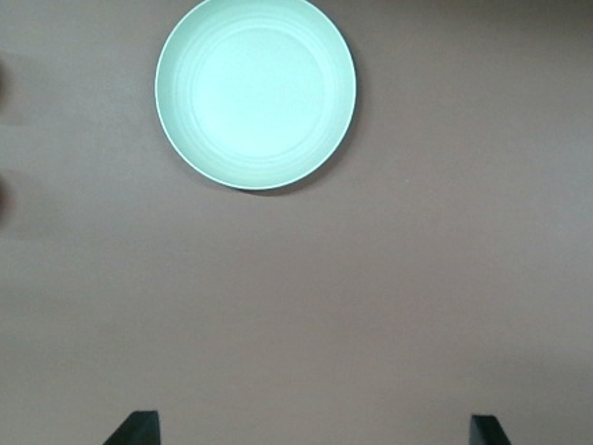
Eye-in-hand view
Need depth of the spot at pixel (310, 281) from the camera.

Approx. 622 mm

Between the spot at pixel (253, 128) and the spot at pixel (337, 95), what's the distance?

Approx. 105 mm

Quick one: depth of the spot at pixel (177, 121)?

Approx. 624 mm

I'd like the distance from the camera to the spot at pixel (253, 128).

Approx. 622 mm

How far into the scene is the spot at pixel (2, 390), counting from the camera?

Approx. 675 mm

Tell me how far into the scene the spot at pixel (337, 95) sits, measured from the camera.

Approx. 603 mm

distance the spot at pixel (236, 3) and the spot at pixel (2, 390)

Approx. 543 mm

